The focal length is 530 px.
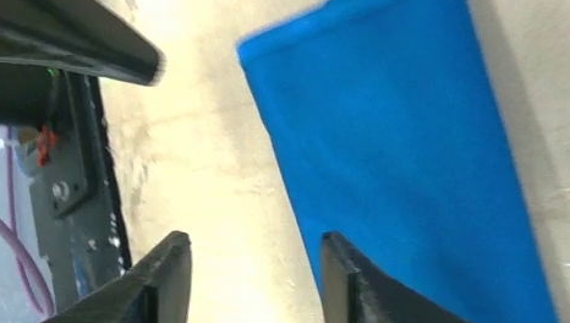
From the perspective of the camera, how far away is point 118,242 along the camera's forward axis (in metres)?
0.355

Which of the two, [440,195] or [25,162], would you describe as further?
[25,162]

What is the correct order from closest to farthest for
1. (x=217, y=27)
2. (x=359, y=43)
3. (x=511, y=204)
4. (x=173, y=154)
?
(x=511, y=204) < (x=359, y=43) < (x=217, y=27) < (x=173, y=154)

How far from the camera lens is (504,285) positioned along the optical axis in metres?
0.156

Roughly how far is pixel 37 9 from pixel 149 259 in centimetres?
7.0

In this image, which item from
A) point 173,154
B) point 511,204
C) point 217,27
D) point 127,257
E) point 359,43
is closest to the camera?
point 511,204

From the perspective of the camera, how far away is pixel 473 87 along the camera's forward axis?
169mm

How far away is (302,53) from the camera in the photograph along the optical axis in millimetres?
198

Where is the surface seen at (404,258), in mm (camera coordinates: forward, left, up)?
(176, -39, -32)

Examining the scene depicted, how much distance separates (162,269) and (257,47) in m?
0.120

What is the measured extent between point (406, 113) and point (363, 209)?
3.7 centimetres

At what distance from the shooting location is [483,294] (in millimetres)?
159

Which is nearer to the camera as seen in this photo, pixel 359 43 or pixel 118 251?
pixel 359 43

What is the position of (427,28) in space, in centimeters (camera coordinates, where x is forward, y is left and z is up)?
(17.5, -4.6, 4.3)

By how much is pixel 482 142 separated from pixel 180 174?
18.9cm

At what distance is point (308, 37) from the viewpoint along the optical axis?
0.643 feet

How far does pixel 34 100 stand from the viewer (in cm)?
39.1

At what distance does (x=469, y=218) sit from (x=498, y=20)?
0.222 feet

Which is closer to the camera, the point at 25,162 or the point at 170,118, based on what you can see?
the point at 170,118

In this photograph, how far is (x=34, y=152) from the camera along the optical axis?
1.420ft

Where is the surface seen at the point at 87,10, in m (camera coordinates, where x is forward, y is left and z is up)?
(0.149, 0.056, 0.042)

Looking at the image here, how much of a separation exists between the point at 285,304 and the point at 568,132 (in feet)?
0.461

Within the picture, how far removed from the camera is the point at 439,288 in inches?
6.60
